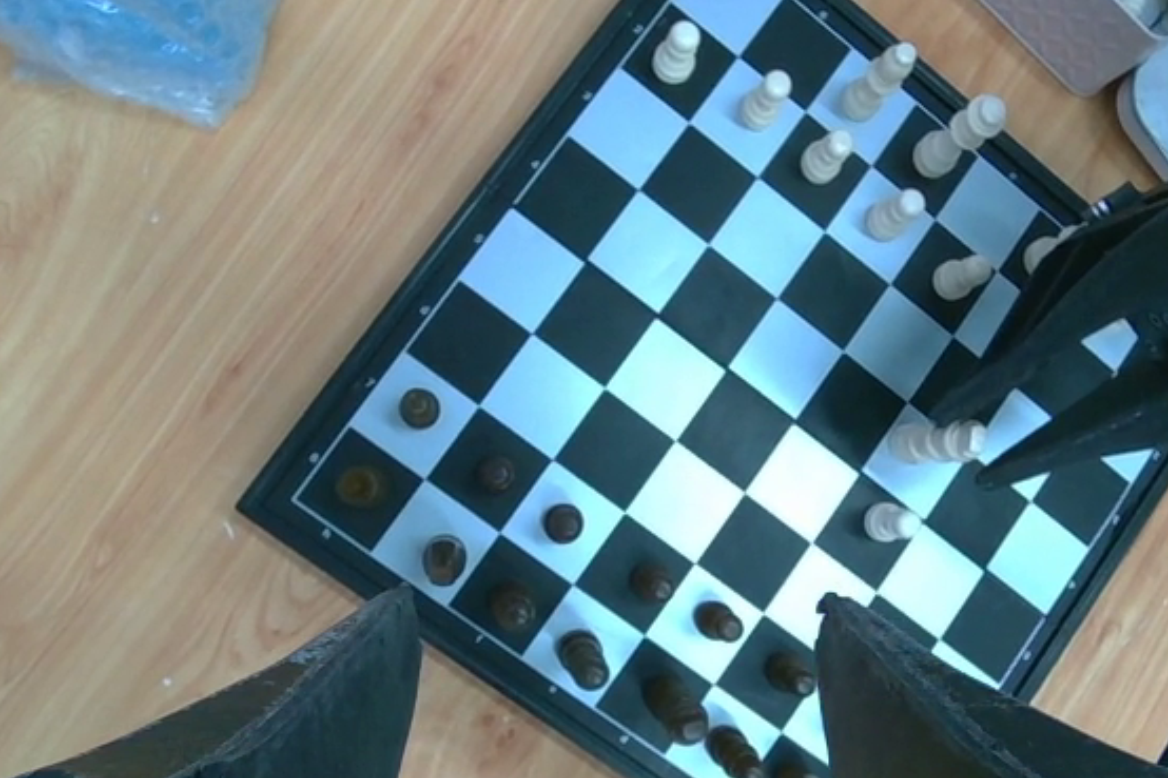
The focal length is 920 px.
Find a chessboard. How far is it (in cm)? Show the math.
Pixel: (644, 361)
Edges: (471, 200), (1060, 648)
Size in the image = √((1060 − 471)² + (648 − 200)²) = 740 px
Real size ≈ 31.2 cm
Distance = focal length × real size / size in the image = 920 × 31.2 / 740 = 38.8 cm
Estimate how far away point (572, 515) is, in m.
0.355
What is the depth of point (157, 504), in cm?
35.8
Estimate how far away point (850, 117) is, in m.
0.378
